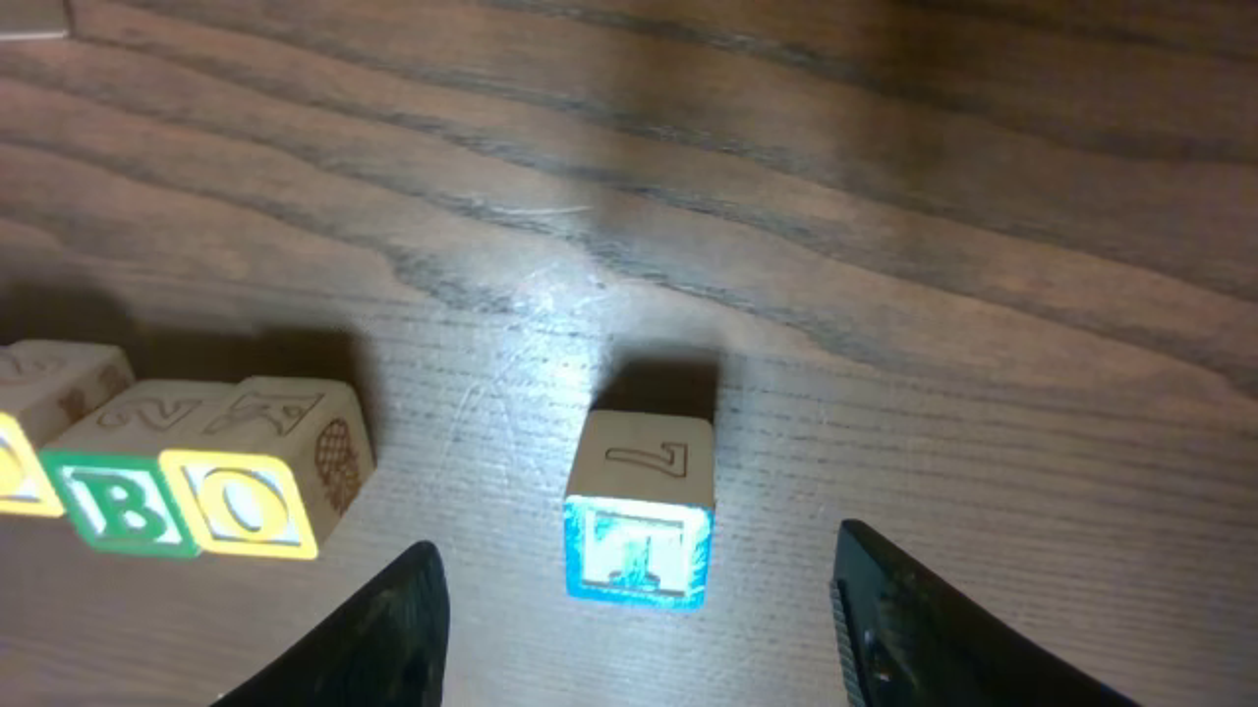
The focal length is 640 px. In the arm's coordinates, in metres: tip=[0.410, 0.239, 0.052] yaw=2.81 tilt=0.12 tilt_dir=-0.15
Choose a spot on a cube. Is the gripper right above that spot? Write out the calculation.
Cube: at (268, 468)
Spot straight below the gripper: (654, 390)
Offset right in the image ≈ -0.079 m
Offset up in the image ≈ -0.008 m
Image right, in the arm's axes = (cos(yaw), sin(yaw)) = (cos(2.81), sin(2.81)) = (-0.946, 0.326)
Image up, in the arm's axes = (-sin(yaw), cos(yaw)) = (-0.326, -0.946)
Move = offset right · image right + offset up · image up = -0.079 · (-0.946, 0.326) + (-0.008) · (-0.326, -0.946) = (0.077, -0.018) m
Target = tip + move = (0.410, 0.239) + (0.077, -0.018) = (0.487, 0.221) m
Distance to move = √(0.077² + (-0.018)²) = 0.079 m
Lined up (within 0.02 m)? 0.079 ≥ 0.02, so no
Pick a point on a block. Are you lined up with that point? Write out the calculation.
Block: at (639, 503)
Spot straight below the gripper: (654, 390)
Offset right in the image ≈ 0.000 m
Offset up in the image ≈ -0.009 m
Image right, in the arm's axes = (cos(yaw), sin(yaw)) = (cos(2.81), sin(2.81)) = (-0.946, 0.326)
Image up, in the arm's axes = (-sin(yaw), cos(yaw)) = (-0.326, -0.946)
Move = offset right · image right + offset up · image up = 0.000 · (-0.946, 0.326) + (-0.009) · (-0.326, -0.946) = (0.003, 0.009) m
Target = tip + move = (0.410, 0.239) + (0.003, 0.009) = (0.413, 0.248) m
Distance to move = √(0.003² + 0.009²) = 0.009 m
Lined up (within 0.02 m)? 0.009 < 0.02, so yes
